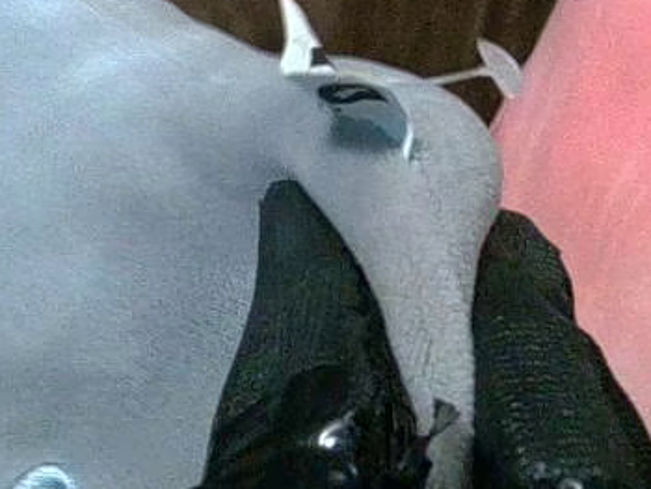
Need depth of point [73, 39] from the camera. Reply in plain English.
The range from the camera to point [73, 39] is 15 cm.

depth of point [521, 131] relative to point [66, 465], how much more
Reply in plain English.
Measured from the camera, point [521, 131] sits behind point [66, 465] by 33 cm.

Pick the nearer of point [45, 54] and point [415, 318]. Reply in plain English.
Of the two, point [45, 54] and point [415, 318], the one nearest the camera is point [415, 318].

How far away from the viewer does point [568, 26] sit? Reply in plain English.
Point [568, 26] is at a depth of 41 cm.

